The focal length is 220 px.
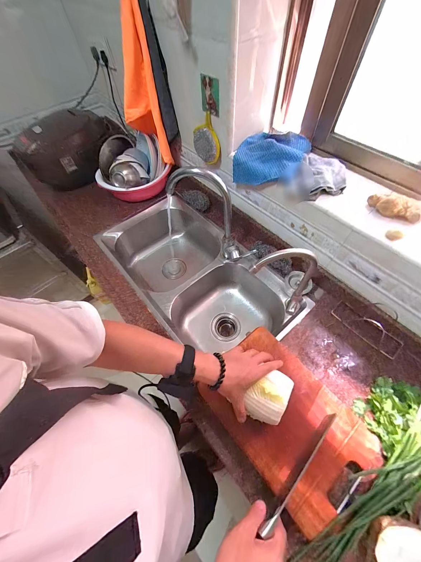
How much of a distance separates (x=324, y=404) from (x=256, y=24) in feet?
3.077

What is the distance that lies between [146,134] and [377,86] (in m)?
0.751

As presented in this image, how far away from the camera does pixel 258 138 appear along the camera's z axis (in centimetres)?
67.9

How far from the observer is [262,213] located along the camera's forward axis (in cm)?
73.4

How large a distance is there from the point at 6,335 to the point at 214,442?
1.586 feet

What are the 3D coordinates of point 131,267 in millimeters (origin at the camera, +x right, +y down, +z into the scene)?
(-346, -61, 966)

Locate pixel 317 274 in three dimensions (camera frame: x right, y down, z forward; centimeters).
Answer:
(32.3, -2.1, 66.5)

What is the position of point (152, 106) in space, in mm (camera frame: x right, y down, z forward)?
(-215, -648, 817)

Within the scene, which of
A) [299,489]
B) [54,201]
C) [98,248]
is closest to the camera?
[299,489]

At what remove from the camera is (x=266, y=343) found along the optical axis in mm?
593

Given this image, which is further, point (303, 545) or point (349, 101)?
point (349, 101)

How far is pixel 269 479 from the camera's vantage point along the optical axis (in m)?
0.445

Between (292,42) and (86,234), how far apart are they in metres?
0.878

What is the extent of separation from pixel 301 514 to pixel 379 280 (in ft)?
1.729

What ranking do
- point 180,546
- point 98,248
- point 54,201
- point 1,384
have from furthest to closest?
point 54,201
point 98,248
point 180,546
point 1,384

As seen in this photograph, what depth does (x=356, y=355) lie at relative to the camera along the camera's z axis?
586 millimetres

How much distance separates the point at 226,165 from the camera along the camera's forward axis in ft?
2.375

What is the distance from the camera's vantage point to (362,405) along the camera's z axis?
525 mm

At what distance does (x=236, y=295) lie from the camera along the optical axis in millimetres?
858

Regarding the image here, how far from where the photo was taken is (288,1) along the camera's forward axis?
0.534 meters

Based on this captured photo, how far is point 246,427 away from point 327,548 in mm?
227

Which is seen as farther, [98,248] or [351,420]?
[98,248]
